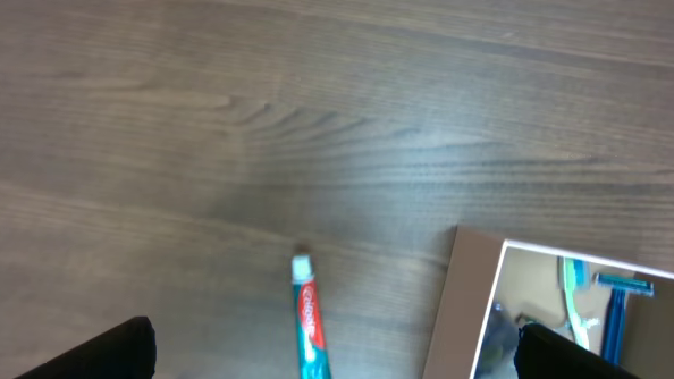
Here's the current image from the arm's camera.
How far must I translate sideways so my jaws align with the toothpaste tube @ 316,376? Left by 22 mm.
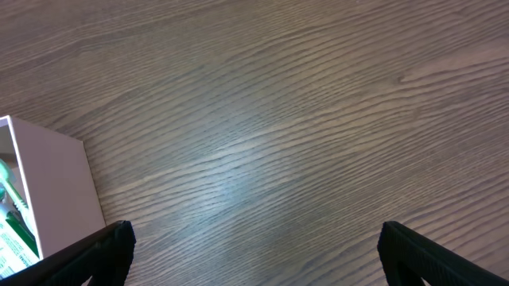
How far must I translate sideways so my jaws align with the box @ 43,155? Left by 204 mm.
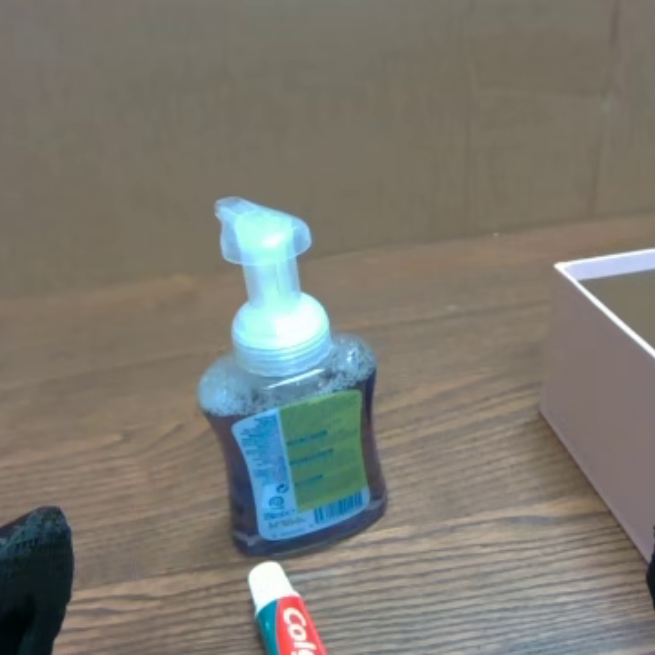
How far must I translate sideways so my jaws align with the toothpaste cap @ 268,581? Left by 43 mm.
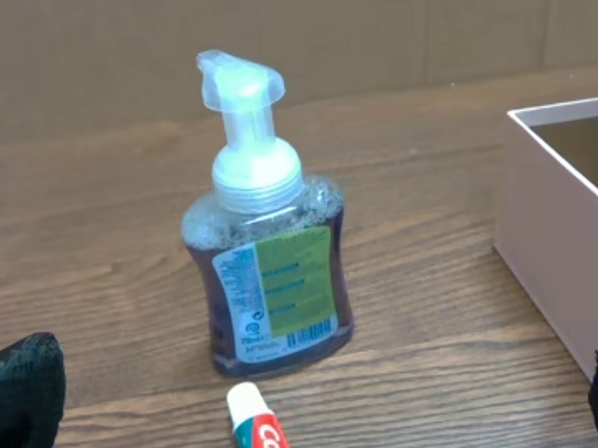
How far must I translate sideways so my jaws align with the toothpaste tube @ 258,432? Left by 33 mm.
